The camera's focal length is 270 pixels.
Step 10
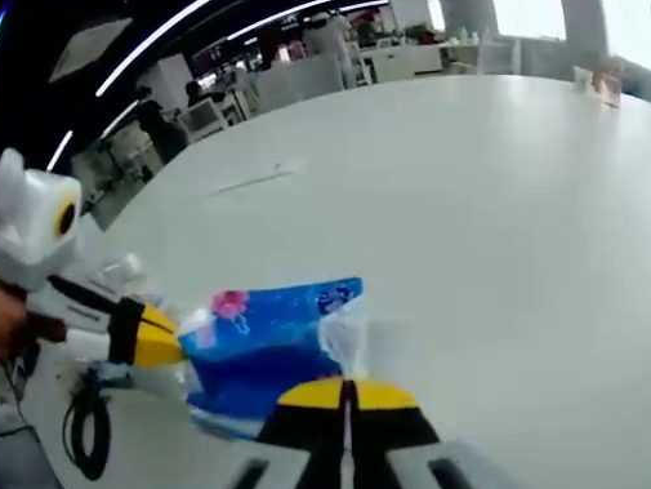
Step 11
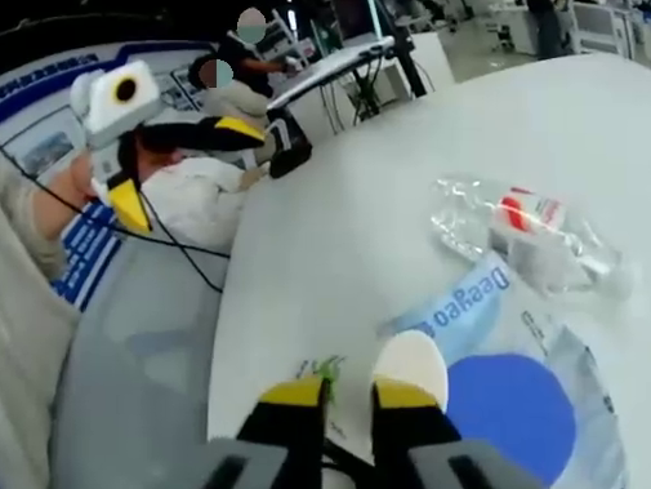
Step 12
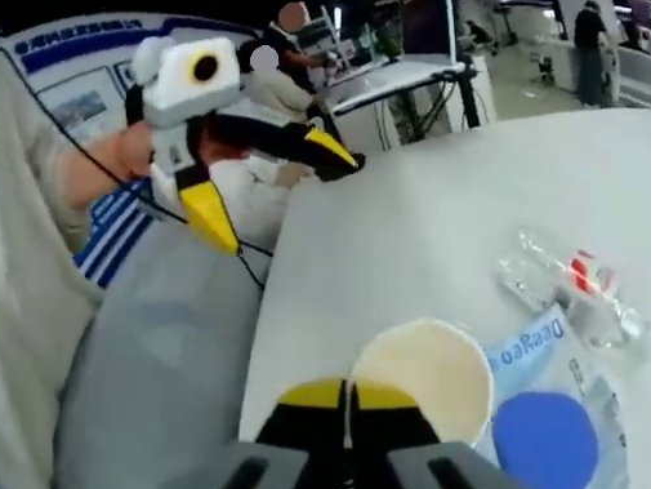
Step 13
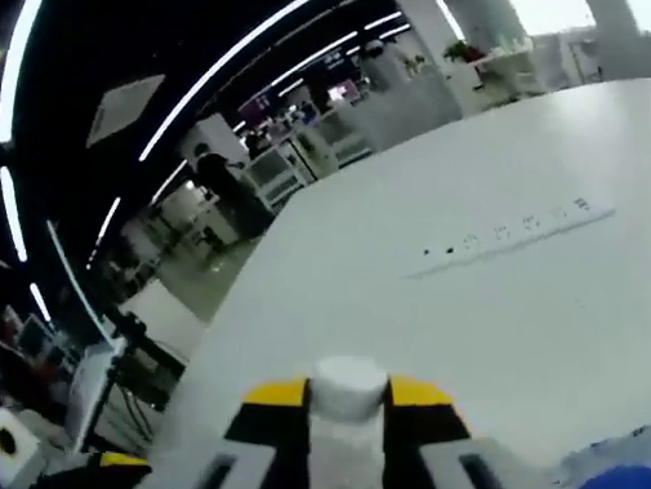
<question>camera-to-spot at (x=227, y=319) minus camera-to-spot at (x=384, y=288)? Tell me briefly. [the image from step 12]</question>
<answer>By about 1.9 inches.</answer>
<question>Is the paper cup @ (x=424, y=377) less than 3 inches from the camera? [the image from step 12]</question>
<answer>Nope</answer>
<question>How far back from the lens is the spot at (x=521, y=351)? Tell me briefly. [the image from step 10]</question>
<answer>5.0 inches, roughly.</answer>
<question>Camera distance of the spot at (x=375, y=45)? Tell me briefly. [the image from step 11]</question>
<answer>14.9 inches or so.</answer>
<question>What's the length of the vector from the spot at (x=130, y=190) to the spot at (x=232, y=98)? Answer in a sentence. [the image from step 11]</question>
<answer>My estimate is 60.7 inches.</answer>
